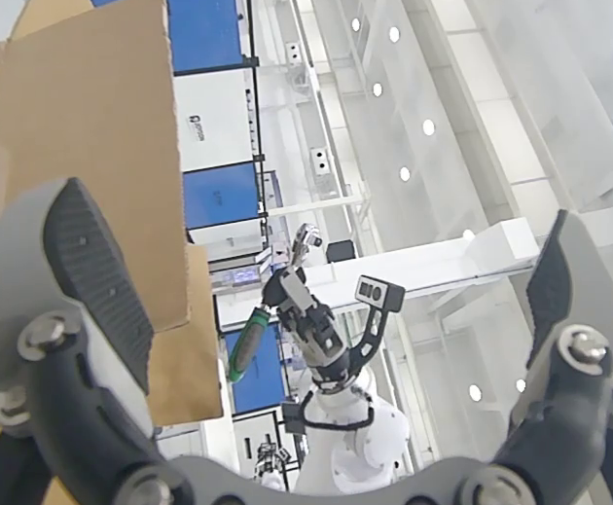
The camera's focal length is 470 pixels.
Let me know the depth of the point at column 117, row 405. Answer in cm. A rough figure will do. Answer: About 8 cm from the camera.
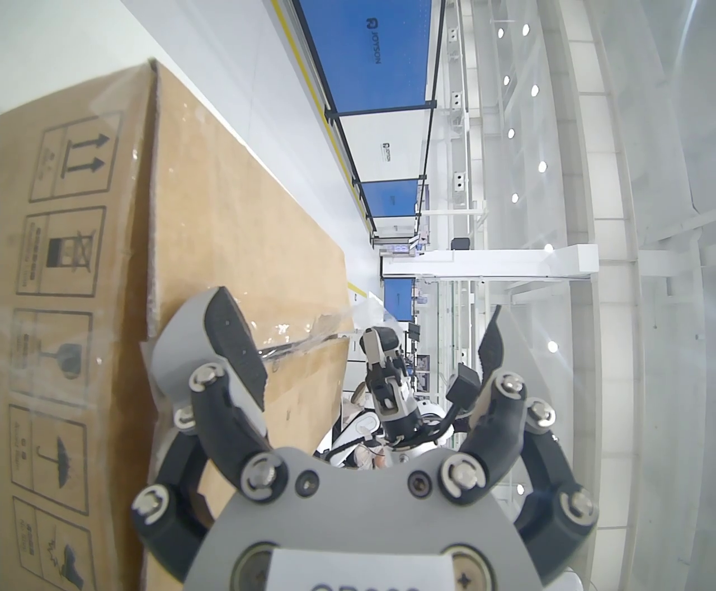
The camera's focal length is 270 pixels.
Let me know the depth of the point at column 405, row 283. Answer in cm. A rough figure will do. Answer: About 681 cm from the camera.
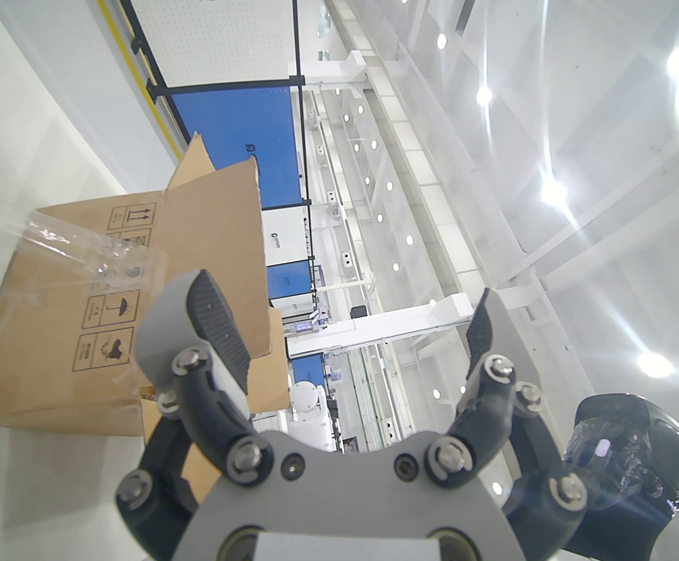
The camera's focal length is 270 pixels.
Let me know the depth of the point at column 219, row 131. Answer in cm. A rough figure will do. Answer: About 233 cm from the camera.
